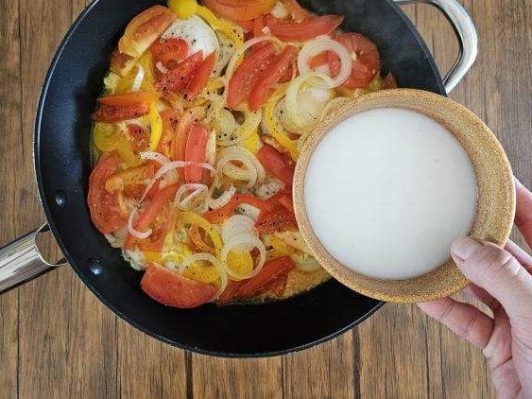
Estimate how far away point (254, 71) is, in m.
0.45
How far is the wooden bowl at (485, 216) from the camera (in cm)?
35.7
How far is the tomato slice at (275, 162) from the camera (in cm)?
44.9
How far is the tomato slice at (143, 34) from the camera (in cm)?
45.6
